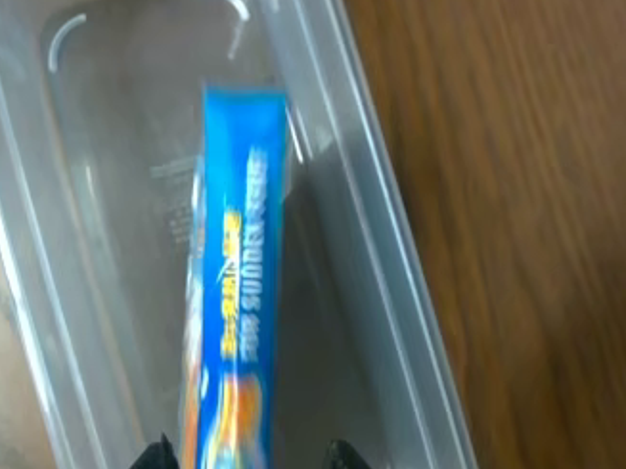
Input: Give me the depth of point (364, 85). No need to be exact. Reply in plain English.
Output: From the lens, point (364, 85) is about 32 cm away.
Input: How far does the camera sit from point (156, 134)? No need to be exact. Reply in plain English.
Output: The camera is separated from point (156, 134) by 30 cm.
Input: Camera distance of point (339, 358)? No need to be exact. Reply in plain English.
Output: Point (339, 358) appears at a camera distance of 31 cm.
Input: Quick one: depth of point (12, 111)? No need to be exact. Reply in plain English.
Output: The distance from the camera to point (12, 111) comes out to 29 cm.
